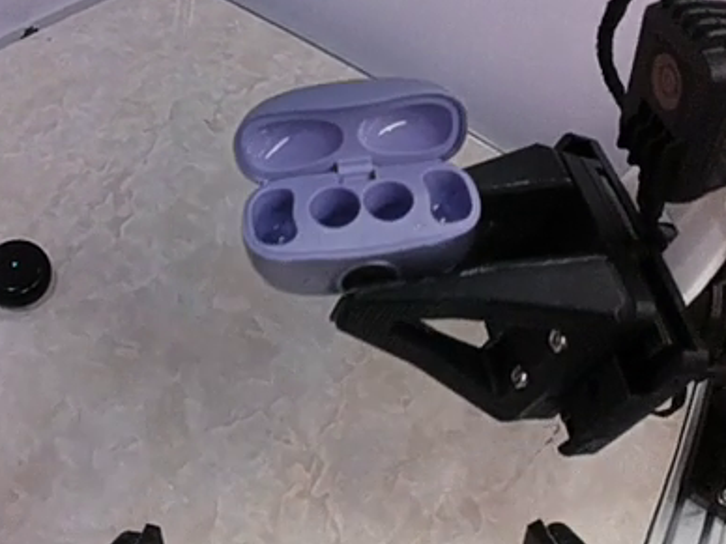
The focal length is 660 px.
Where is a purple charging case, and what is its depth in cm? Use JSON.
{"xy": [360, 204], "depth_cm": 17.1}
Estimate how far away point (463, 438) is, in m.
0.418
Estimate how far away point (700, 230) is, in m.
0.177
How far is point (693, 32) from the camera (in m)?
0.136
